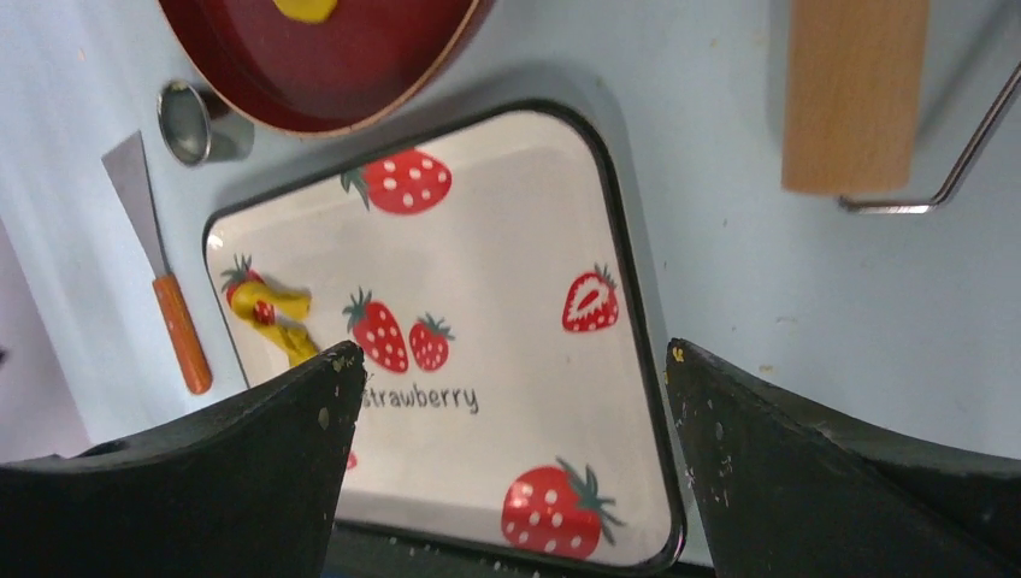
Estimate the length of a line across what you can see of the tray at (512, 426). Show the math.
True size ≈ 26.8 cm
Edge pixels: (396, 154), (480, 542)
Size in pixels = √((480 - 396)² + (542 - 154)²) = 397 px
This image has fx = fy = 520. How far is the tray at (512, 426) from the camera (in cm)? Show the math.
Distance from the camera = focal length × true size / size in pixels = 520 × 26.8 / 397 = 35.1 cm
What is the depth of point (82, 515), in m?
0.053
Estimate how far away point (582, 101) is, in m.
0.248
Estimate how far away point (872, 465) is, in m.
0.066
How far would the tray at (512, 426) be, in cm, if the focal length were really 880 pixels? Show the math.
Distance from the camera = focal length × true size / size in pixels = 880 × 26.8 / 397 = 59.4 cm
